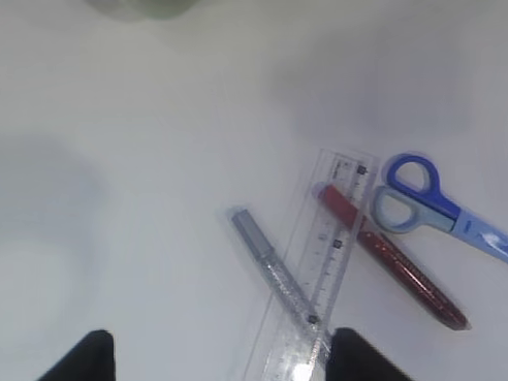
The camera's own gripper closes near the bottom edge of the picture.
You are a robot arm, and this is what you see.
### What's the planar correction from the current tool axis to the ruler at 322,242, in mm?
68 mm to the right; 52 mm down.

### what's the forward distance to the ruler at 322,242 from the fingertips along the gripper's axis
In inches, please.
8.0 in.

